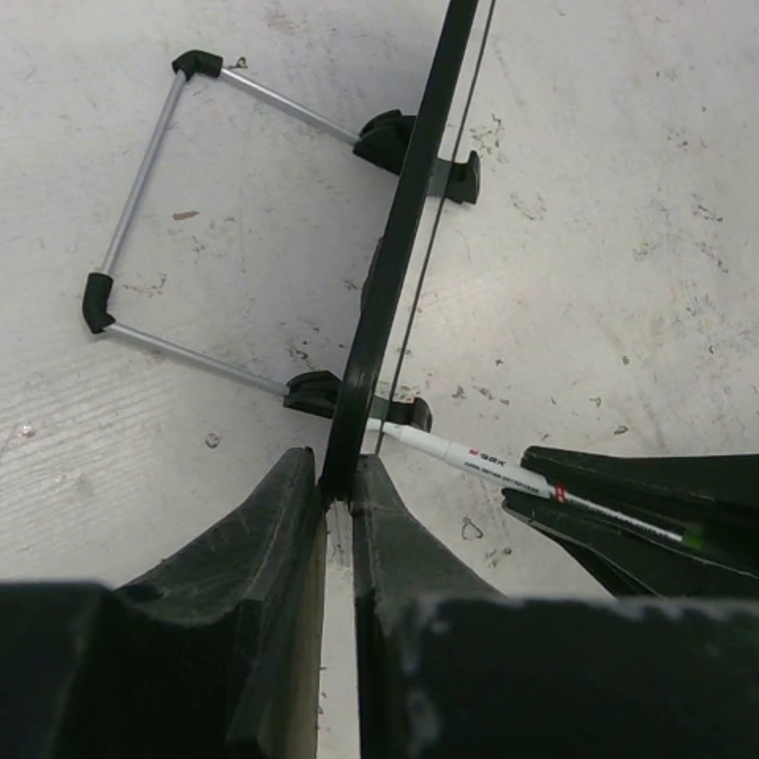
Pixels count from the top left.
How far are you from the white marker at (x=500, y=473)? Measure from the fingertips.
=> 0.137 m
